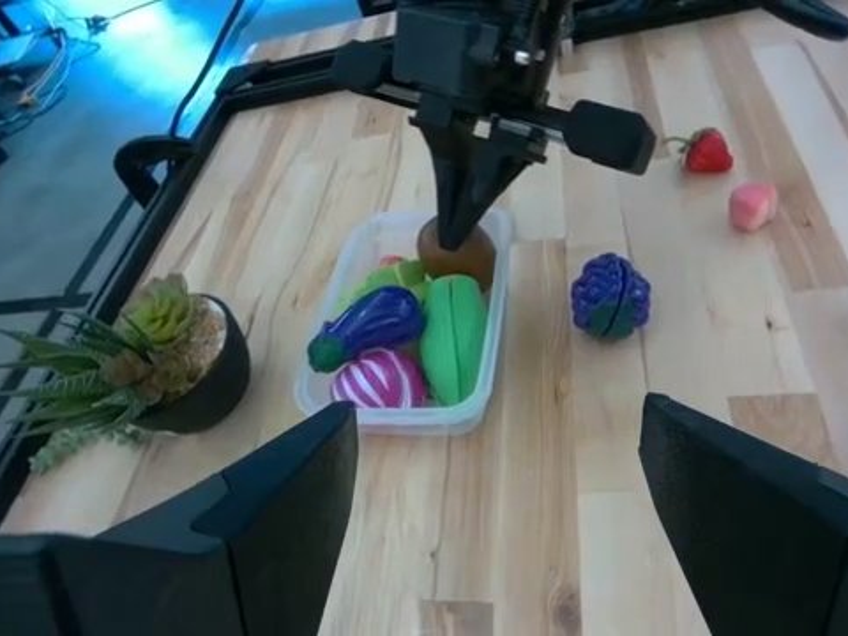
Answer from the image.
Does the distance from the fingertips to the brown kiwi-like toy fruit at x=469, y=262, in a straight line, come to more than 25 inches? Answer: No
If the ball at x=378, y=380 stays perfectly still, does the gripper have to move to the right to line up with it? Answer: No
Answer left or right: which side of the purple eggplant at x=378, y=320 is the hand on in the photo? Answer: Right
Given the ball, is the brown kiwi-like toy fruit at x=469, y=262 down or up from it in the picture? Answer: Up
